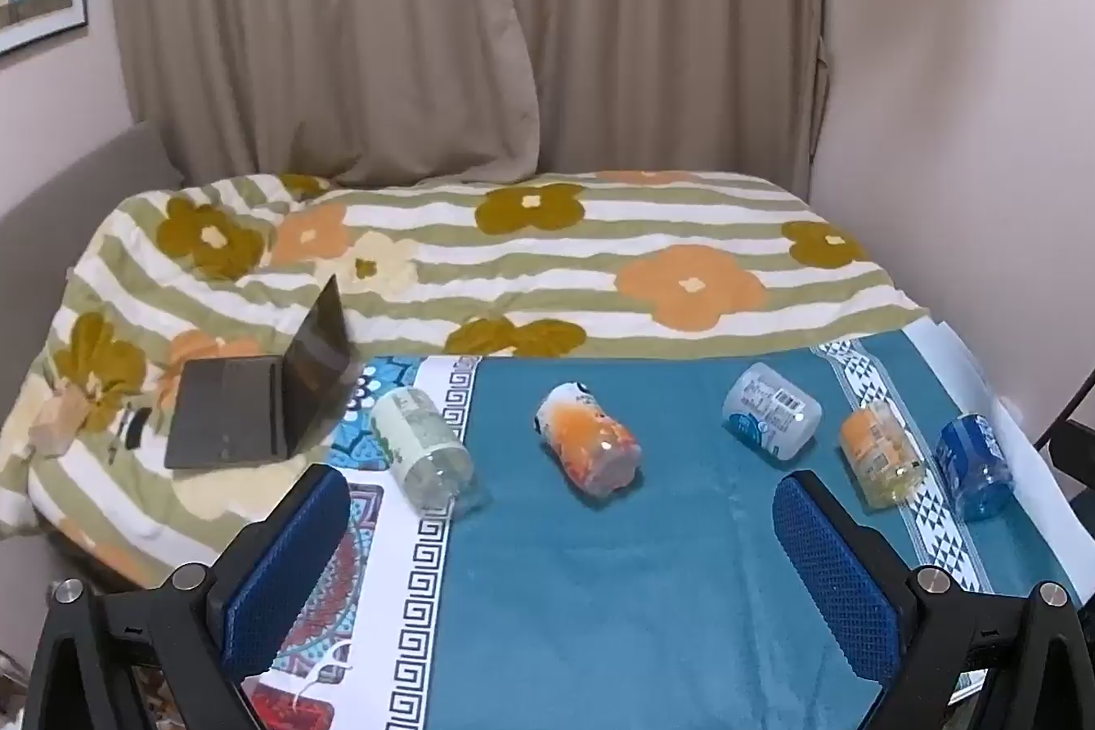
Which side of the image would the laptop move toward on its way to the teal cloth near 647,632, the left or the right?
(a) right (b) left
a
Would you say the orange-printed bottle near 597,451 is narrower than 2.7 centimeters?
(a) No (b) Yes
a
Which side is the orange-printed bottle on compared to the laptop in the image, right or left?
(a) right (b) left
a
